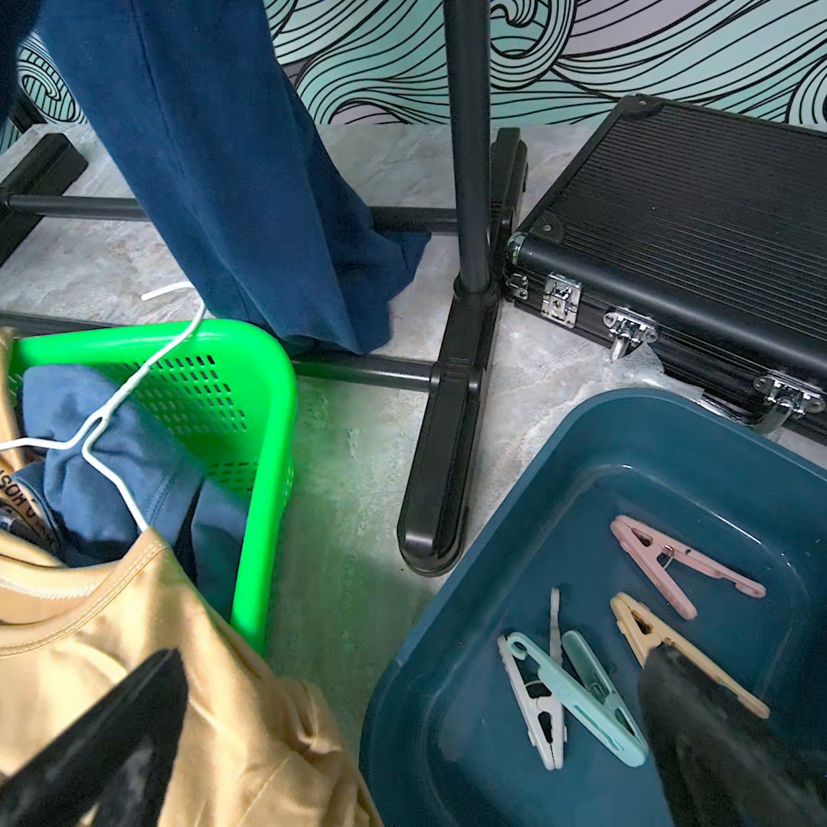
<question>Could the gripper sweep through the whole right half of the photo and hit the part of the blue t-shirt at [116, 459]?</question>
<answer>No.</answer>
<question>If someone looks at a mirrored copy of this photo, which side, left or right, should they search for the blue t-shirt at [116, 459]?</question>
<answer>Right.</answer>
